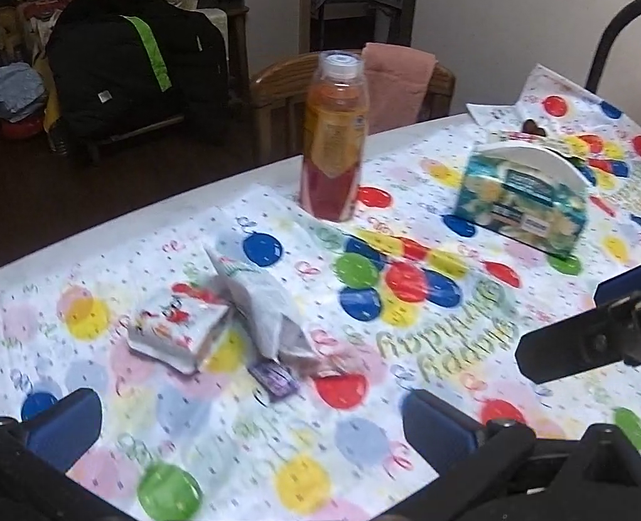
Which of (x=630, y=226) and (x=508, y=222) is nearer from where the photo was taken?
(x=508, y=222)

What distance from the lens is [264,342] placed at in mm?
359

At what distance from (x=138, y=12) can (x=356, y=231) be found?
1.63 metres

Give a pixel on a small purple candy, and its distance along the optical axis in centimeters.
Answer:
(278, 381), 37.8 centimeters

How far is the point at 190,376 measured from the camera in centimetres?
38.0

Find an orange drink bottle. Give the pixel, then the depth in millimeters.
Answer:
[334, 139], 471 millimeters

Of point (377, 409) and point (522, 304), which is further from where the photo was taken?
point (522, 304)

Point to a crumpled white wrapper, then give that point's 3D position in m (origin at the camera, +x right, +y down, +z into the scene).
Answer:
(265, 309), at (-0.043, 0.039, 0.367)

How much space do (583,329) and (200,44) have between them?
1876 mm

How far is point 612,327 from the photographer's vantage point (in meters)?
0.12

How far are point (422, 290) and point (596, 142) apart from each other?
1.702 feet

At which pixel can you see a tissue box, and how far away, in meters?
[523, 196], 0.506 meters

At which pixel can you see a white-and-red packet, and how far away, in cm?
(179, 328), 37.7 cm

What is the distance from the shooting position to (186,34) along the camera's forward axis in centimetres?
165.6

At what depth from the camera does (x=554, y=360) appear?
146mm

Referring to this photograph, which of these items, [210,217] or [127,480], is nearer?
[127,480]

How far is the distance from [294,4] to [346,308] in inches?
81.67

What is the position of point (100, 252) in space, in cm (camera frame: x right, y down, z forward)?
(-24.3, -1.1, 47.9)

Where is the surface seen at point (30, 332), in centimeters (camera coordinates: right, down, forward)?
(-28.3, 6.9, 39.3)

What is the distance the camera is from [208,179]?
1.81 m

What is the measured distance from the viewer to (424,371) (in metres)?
0.41

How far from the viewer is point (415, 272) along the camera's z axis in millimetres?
489
